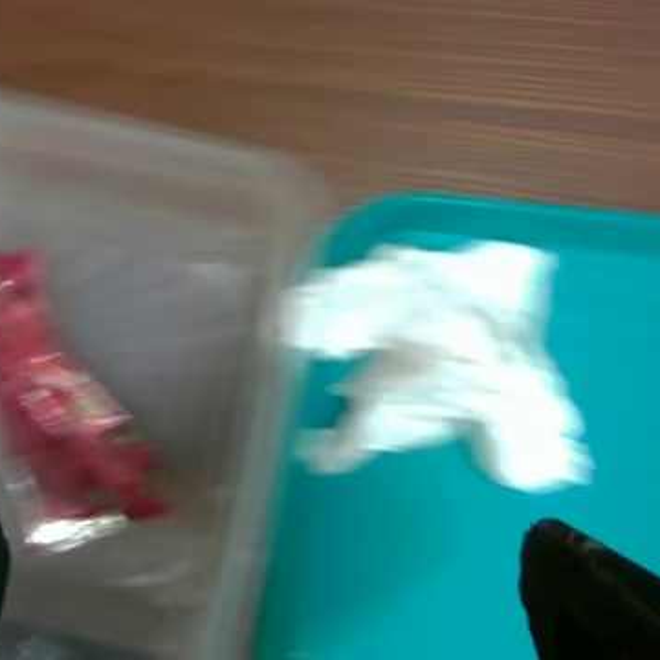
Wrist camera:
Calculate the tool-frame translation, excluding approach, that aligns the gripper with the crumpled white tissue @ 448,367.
Right: 7.4 cm and down: 4.7 cm
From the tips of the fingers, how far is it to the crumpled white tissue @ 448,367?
16.5 cm
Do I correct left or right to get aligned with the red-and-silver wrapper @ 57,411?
Left
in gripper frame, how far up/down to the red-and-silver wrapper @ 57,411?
Down: 7.5 cm
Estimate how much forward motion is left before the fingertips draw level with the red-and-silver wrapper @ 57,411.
15.0 cm
